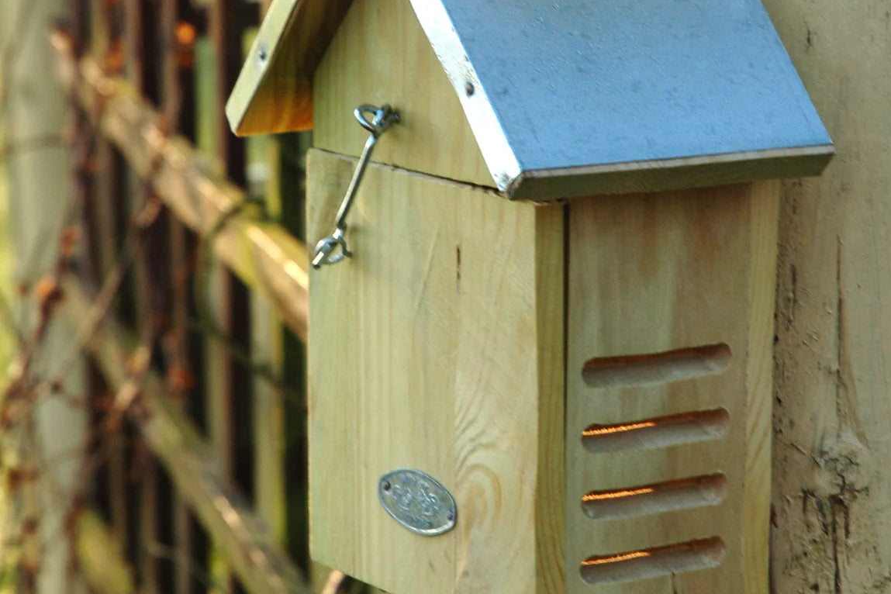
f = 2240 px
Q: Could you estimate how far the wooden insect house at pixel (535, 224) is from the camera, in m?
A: About 0.558 m
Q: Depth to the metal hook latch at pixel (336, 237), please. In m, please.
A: About 0.614 m
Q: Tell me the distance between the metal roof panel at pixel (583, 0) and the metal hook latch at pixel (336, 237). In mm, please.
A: About 107 mm
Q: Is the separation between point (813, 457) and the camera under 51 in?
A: Yes
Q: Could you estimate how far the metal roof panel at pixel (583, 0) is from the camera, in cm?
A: About 55.4 cm
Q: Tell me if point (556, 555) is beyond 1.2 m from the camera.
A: No
